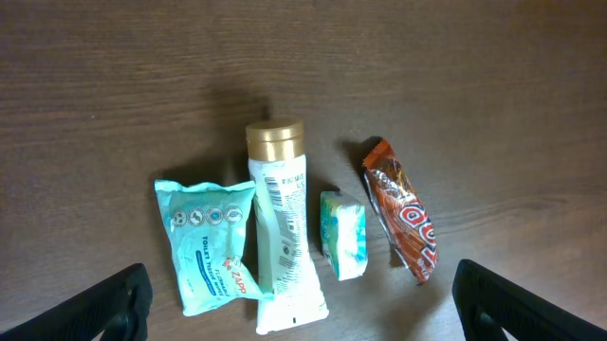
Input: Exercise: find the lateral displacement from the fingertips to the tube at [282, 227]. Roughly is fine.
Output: Something like 0.02 metres to the left.
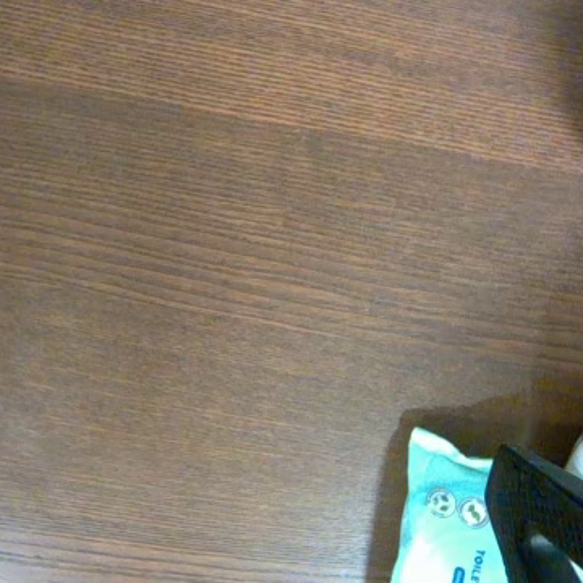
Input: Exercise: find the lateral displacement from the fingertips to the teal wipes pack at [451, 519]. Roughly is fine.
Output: Something like 0.11 metres to the right.
